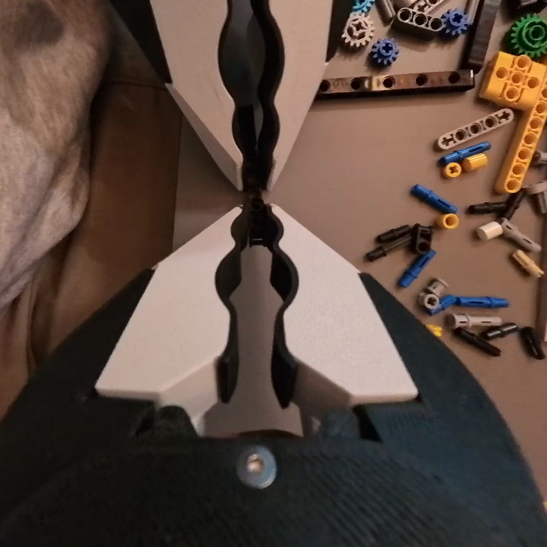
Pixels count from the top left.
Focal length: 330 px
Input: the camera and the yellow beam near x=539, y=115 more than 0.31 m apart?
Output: no
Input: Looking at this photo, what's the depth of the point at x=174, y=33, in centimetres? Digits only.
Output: 10.1
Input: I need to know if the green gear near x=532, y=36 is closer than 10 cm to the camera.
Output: no
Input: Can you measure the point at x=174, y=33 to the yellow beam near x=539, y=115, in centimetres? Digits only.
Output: 17.6
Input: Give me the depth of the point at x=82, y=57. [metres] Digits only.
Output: 0.145
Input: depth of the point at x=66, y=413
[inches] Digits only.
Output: 2.4
